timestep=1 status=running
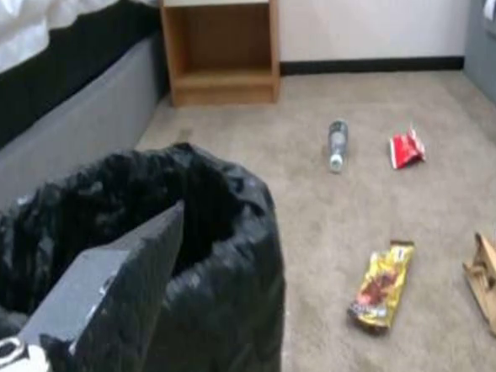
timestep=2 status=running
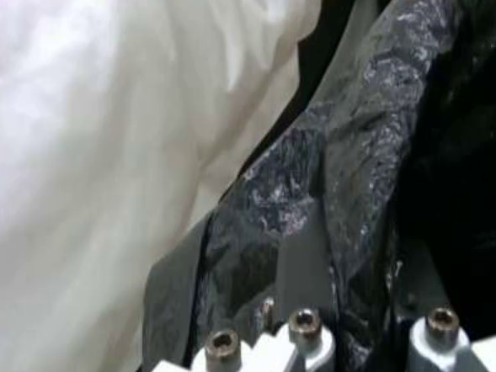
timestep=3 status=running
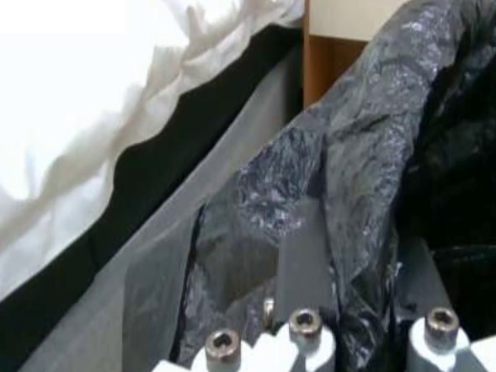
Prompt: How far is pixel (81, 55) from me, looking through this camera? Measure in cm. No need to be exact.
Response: It's about 40 centimeters away.

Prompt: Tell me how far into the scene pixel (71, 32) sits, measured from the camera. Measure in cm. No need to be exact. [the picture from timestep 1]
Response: Close to 111 centimeters.

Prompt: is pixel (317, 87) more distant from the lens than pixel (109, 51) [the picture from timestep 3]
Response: yes

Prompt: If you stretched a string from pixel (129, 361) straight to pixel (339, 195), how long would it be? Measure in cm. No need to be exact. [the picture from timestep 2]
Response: Around 29 centimeters, point to point.

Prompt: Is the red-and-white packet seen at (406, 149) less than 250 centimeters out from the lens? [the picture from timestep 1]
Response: yes

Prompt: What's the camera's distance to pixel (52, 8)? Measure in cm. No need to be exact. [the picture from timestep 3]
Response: Roughly 39 centimeters.

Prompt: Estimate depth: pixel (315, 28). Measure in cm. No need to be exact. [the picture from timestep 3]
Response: 102 centimeters, roughly.

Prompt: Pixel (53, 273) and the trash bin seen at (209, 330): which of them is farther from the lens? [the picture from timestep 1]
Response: It would be pixel (53, 273).

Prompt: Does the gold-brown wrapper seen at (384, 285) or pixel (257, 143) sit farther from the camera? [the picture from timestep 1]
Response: Pixel (257, 143), it's more distant.

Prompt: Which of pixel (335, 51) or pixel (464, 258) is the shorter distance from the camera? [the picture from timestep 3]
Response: Closer: pixel (464, 258)

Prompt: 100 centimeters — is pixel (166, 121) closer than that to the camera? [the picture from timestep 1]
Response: no

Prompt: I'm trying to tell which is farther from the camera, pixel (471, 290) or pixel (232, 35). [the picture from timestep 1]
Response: Pixel (232, 35), it's more distant.

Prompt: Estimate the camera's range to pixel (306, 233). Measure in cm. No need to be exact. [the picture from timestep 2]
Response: Around 12 centimeters.

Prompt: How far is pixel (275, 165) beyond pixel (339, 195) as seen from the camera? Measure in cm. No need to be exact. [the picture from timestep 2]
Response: Pixel (275, 165) is 4 centimeters farther back.

